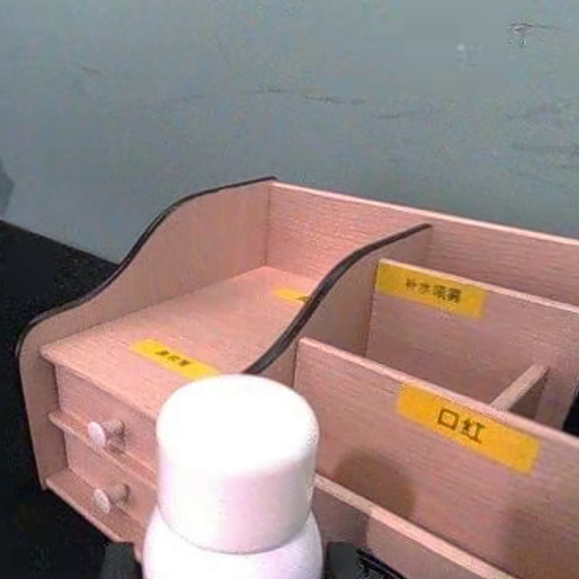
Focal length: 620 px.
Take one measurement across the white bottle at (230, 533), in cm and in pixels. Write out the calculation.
Physical size ≈ 3.8 cm
Opposite edges: (147, 536), (318, 531)
Apparent size = √((318 - 147)² + (536 - 531)²) = 171 px
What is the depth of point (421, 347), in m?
0.286
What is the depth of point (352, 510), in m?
0.192
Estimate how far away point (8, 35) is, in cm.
66.7
